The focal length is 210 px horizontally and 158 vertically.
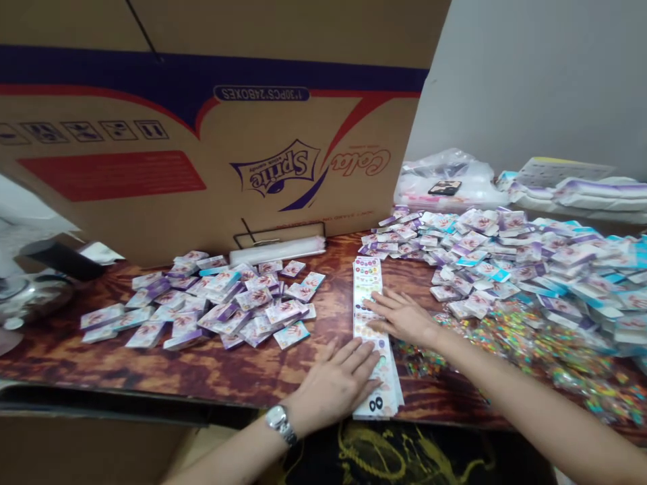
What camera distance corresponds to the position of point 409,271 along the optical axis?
1.800ft

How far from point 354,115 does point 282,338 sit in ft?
1.883

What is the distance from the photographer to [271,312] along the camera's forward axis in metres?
0.415

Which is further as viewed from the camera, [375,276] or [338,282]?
[338,282]

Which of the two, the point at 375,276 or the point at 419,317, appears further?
the point at 375,276

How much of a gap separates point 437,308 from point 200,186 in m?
0.604

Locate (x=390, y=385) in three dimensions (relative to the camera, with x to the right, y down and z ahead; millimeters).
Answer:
(103, 288, 307)

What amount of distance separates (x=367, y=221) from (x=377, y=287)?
29.1cm

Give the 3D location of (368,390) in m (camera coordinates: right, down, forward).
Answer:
(0.065, 0.280, 0.292)

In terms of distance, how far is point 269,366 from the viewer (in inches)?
15.36

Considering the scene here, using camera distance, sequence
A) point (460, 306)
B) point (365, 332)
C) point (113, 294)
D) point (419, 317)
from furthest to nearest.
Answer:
point (113, 294), point (460, 306), point (365, 332), point (419, 317)

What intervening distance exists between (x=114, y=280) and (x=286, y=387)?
55.9cm

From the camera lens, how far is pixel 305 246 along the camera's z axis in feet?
1.976

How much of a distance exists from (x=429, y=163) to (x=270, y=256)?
73.3 cm

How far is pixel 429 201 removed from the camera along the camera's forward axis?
2.025 feet

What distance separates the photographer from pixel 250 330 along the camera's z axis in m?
0.415

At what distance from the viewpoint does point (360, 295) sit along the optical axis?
1.431 feet

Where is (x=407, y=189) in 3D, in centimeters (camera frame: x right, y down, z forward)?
(26.6, -22.2, 64.1)

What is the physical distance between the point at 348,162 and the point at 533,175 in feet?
1.920

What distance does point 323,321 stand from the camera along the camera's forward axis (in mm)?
453

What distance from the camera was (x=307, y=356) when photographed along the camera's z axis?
15.51 inches

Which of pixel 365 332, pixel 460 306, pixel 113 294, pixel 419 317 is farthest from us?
pixel 113 294

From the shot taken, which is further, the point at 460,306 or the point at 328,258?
the point at 328,258
